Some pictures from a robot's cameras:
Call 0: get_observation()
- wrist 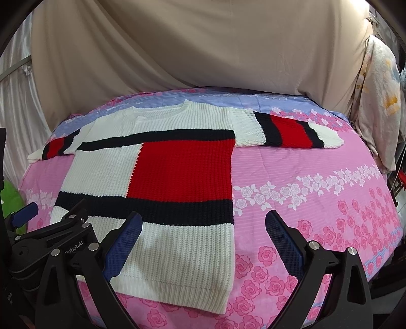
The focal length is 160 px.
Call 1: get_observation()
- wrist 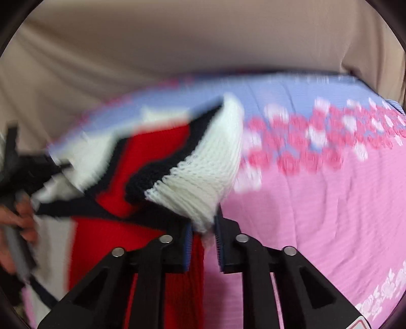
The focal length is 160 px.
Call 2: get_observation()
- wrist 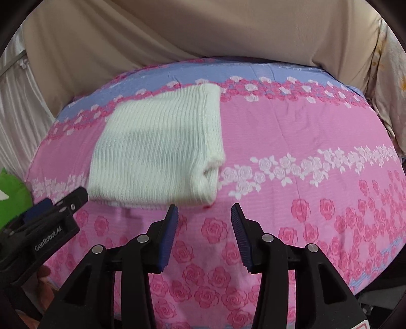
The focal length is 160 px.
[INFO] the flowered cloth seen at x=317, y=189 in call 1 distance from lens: 14 cm.
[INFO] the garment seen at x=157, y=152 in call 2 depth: 22 cm.
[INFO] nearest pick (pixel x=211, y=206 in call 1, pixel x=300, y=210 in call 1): Pixel x=211, y=206 in call 1.
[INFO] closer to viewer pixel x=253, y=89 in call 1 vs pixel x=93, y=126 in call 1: Pixel x=253, y=89 in call 1.
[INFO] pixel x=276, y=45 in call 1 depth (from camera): 22 cm.
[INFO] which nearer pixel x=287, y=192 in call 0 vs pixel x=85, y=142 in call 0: Pixel x=287, y=192 in call 0.
